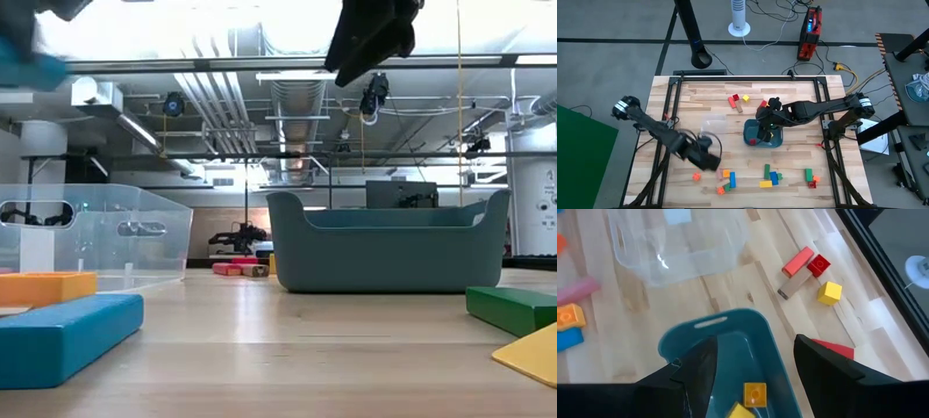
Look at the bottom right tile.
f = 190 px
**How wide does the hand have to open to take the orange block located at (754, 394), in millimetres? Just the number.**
33

